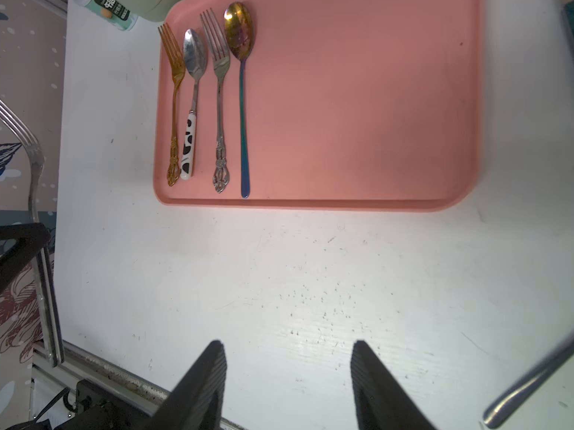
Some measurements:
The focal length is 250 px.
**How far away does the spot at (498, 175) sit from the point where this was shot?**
Roughly 19.0cm

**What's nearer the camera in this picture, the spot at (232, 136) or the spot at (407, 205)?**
The spot at (407, 205)

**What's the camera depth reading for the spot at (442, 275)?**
Roughly 20.5cm

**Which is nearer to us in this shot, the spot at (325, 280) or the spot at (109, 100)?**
The spot at (325, 280)

